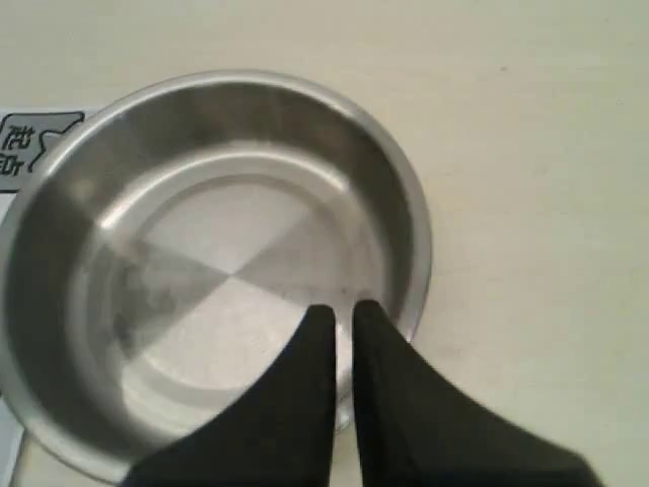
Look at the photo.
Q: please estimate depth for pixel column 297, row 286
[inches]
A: About 9.3 inches.
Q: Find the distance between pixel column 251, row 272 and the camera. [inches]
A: About 9.5 inches.
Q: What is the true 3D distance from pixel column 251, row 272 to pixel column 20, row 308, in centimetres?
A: About 9.6 centimetres.
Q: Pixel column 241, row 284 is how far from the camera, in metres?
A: About 0.239 metres.
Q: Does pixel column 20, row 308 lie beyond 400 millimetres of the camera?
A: No.
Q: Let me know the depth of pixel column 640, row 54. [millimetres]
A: About 294 millimetres.
